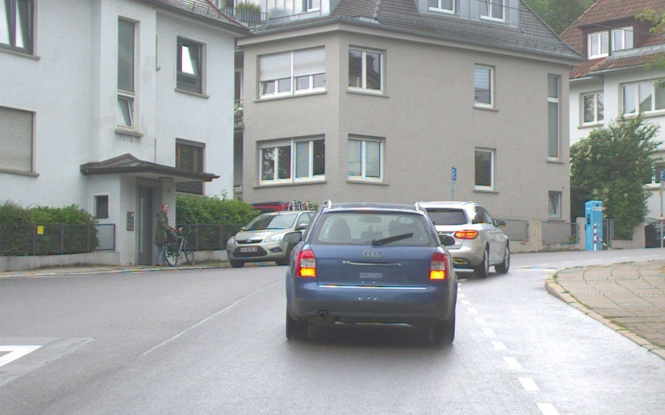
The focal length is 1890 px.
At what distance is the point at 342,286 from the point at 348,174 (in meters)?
45.5

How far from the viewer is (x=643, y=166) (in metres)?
72.4

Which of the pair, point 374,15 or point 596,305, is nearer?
point 596,305

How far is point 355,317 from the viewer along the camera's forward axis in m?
18.2

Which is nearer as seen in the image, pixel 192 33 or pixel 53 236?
pixel 53 236

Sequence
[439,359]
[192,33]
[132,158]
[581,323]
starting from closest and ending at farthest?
1. [439,359]
2. [581,323]
3. [132,158]
4. [192,33]

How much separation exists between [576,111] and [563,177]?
8.74ft

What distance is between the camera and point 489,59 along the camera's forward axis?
223 ft

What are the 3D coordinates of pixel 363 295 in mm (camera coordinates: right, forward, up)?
(302, 18031, -837)

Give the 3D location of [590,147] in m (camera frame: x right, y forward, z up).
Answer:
(10.18, 74.34, 2.34)

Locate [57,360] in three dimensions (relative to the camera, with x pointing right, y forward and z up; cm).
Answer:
(-244, 1690, -135)

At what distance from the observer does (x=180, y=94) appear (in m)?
54.7

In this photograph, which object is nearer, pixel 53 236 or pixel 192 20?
pixel 53 236

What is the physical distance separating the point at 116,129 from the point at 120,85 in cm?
118

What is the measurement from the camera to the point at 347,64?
209ft

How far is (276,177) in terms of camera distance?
6656 cm

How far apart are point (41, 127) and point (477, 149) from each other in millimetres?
22723

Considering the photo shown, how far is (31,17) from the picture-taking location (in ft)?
159

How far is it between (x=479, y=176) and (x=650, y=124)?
8.56 meters

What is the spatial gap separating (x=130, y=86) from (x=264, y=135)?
617 inches

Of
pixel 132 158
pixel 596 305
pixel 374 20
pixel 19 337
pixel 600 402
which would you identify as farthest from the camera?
pixel 374 20

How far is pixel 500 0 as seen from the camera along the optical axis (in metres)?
72.1

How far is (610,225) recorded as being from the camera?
6445 centimetres
